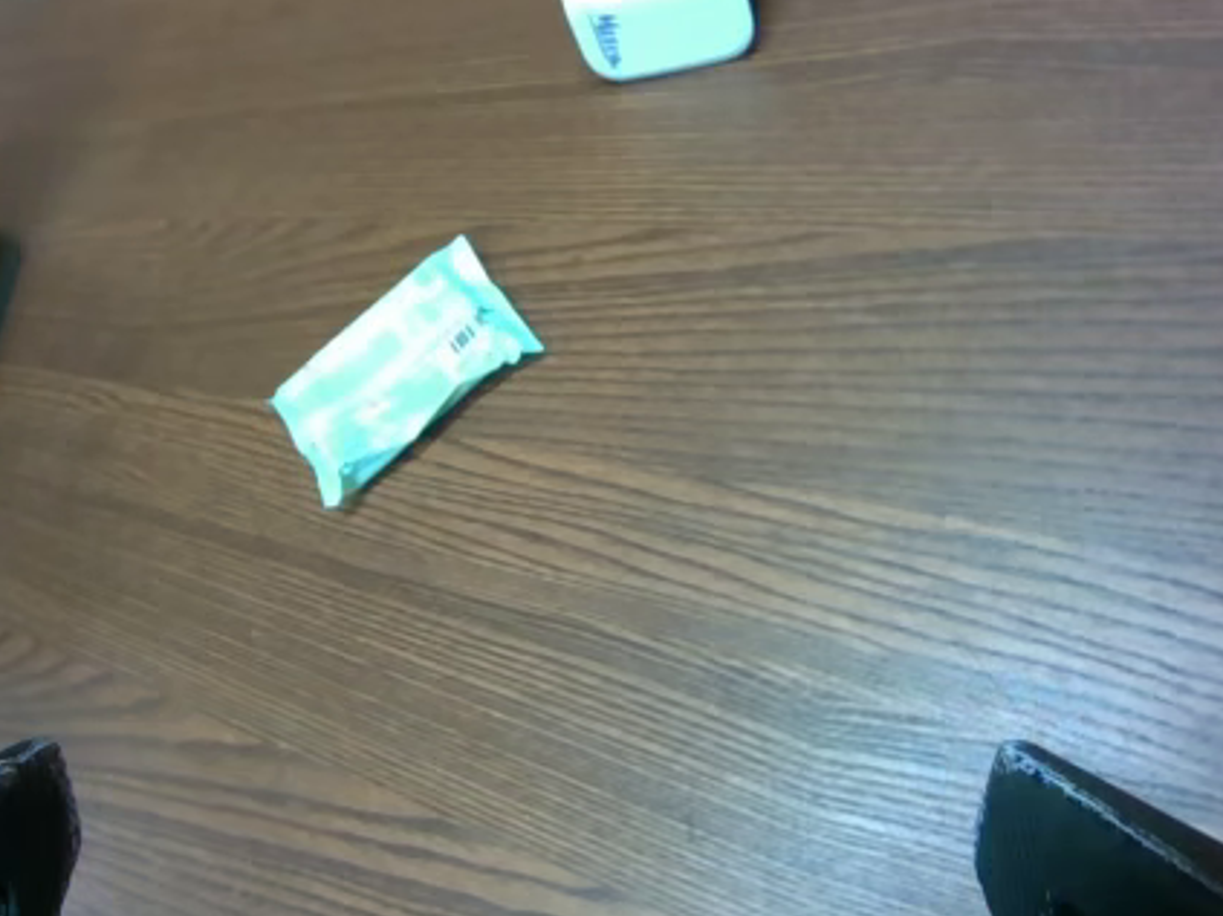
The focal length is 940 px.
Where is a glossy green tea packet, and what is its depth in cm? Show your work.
Location: (443, 333)
Edge pixels: (299, 446), (501, 292)
Size in pixels = √((501 - 299)² + (446 - 292)²) = 254 px
True size ≈ 12.7 cm
Depth = focal length · true size / size in pixels = 940 · 12.7 / 254 = 47.0 cm
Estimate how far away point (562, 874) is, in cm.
35.2
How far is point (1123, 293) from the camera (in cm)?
34.3
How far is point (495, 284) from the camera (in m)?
0.474
